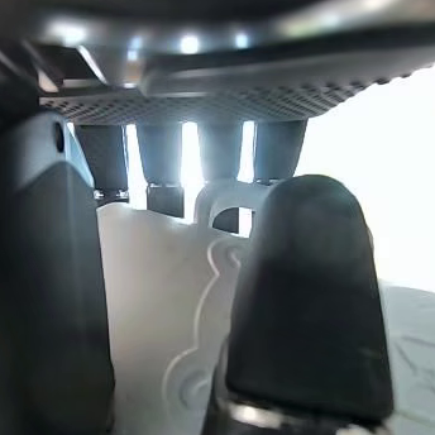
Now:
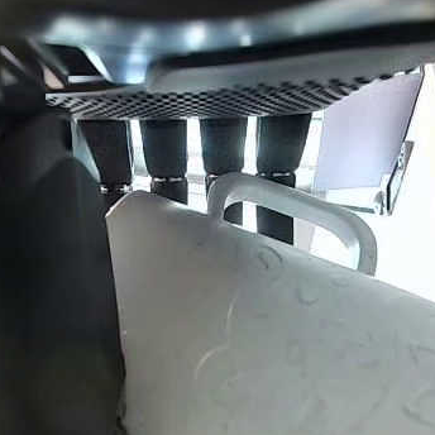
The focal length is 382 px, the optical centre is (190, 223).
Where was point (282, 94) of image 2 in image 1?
on the gripper
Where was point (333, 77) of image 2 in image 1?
on the gripper
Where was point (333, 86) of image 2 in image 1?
on the gripper
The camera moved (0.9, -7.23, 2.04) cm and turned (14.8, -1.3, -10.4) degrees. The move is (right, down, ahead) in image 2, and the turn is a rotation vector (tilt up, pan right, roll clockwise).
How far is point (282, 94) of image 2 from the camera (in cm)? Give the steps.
In image 1: it moves with the camera, so can't triangulate
Depth by eye ≈ 7.0 cm
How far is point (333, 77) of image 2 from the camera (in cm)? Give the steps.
In image 1: it moves with the camera, so can't triangulate
Depth by eye ≈ 5.9 cm
